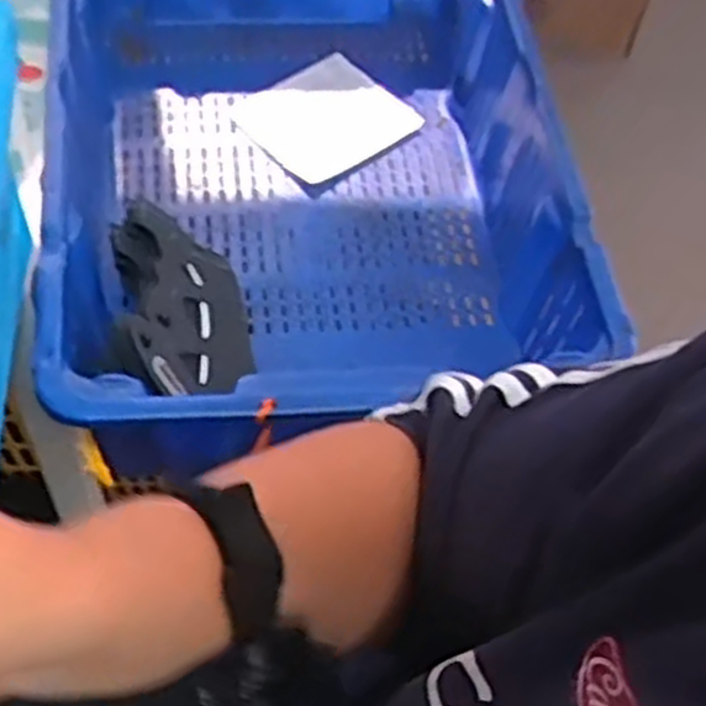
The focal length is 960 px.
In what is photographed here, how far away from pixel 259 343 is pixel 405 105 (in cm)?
38.2

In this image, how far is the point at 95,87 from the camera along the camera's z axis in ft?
3.353

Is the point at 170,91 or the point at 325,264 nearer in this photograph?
the point at 325,264

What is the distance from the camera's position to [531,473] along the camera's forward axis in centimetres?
33.2

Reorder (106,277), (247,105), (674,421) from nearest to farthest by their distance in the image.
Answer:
(674,421) → (106,277) → (247,105)

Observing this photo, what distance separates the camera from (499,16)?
40.25 inches

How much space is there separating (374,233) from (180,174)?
21.5 centimetres

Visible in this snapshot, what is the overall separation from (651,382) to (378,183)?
74.2 cm

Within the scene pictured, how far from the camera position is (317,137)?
3.678 feet

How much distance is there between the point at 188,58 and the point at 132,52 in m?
0.071

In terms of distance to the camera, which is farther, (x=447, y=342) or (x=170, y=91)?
(x=170, y=91)

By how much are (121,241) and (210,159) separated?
0.230 metres

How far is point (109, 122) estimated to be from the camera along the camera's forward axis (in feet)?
3.406

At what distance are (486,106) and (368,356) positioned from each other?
1.224 ft

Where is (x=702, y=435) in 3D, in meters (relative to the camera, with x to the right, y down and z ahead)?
(0.102, 0.024, 0.282)

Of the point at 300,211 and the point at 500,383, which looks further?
the point at 300,211

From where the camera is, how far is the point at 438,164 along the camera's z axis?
1.070m

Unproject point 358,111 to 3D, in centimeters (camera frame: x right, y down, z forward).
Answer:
(0.6, -27.7, 112.4)

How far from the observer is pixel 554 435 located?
13.61 inches

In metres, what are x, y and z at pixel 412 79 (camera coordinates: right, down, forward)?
(0.071, -0.322, 1.157)

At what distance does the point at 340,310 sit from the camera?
0.938 m

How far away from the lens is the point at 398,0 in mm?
1196

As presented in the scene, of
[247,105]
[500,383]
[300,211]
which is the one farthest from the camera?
[247,105]
